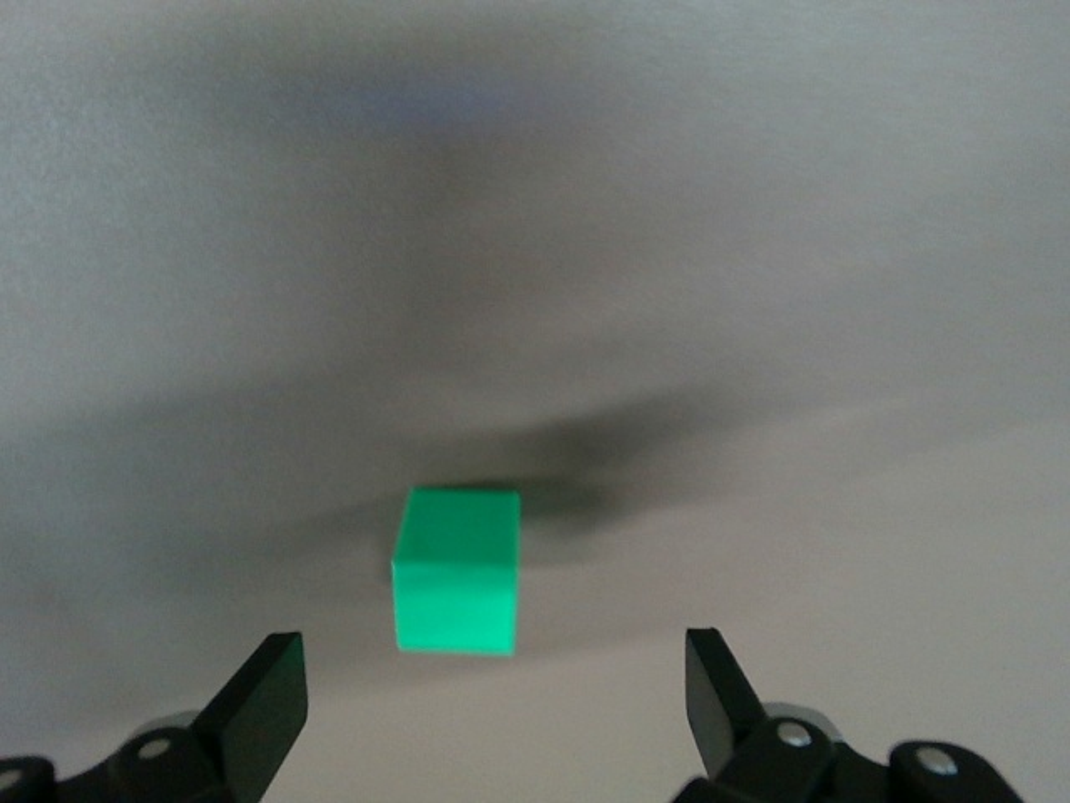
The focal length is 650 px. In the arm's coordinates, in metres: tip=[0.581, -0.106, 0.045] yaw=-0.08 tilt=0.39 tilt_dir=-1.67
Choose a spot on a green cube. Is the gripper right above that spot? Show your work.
Green cube: pixel (458, 542)
Where the gripper would land: (503, 543)
Gap right in the picture ≈ -0.013 m
Gap up in the picture ≈ -0.001 m
Picture right, in the arm's axes = (cos(yaw), sin(yaw)) = (cos(-0.08), sin(-0.08)) = (0.997, -0.080)
Picture up, in the arm's axes = (-sin(yaw), cos(yaw)) = (0.080, 0.997)
Move = gap right × picture right + gap up × picture up = -0.013 × (0.997, -0.080) + (-0.001) × (0.080, 0.997) = (-0.013, 0.000) m
Goal = tip + move = (0.581, -0.106) + (-0.013, 0.000) = (0.568, -0.106) m
Length of the move = √((-0.013)² + 0.000²) = 0.013 m
Lined up (within 0.02 m)? 0.013 < 0.02, so yes
